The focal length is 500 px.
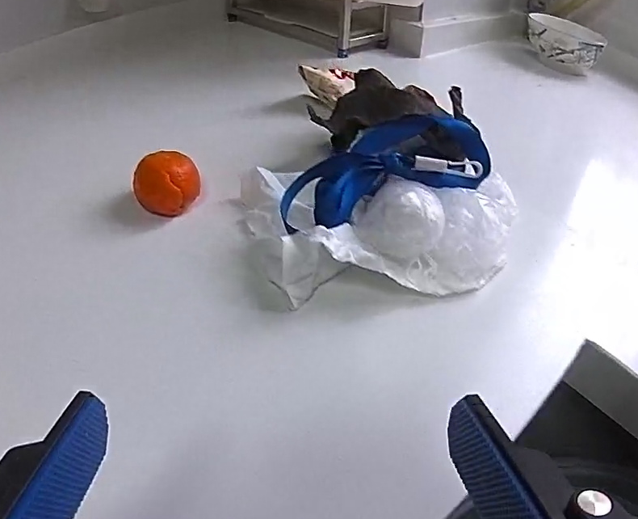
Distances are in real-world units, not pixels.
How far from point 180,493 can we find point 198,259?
13.2 cm

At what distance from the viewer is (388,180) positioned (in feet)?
0.83

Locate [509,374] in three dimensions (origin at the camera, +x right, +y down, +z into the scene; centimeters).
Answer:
(9.1, 5.4, 22.0)

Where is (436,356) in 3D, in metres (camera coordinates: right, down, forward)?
(0.056, 0.045, 0.226)

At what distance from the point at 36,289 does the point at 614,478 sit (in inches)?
13.89

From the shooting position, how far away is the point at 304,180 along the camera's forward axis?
0.26 metres

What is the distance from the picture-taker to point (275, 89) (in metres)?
0.44

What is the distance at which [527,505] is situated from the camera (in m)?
0.07

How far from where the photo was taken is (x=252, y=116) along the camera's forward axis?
39.5 cm

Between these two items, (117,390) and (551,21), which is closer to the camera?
(117,390)

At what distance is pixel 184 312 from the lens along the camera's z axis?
0.23 meters

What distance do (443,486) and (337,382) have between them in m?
0.07

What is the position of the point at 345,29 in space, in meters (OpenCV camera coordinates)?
(0.032, -0.248, 0.495)

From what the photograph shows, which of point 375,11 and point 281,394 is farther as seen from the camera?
point 375,11

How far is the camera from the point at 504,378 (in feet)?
0.71

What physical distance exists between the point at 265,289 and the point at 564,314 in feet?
0.54

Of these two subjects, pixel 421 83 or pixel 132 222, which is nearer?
pixel 132 222

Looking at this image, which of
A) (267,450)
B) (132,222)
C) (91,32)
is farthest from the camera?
(91,32)

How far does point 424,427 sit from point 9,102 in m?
0.49

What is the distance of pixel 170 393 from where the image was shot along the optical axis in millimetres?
200

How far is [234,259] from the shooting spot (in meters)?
0.27

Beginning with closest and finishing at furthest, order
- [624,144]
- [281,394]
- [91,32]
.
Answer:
1. [281,394]
2. [624,144]
3. [91,32]

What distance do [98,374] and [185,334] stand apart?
1.78 inches
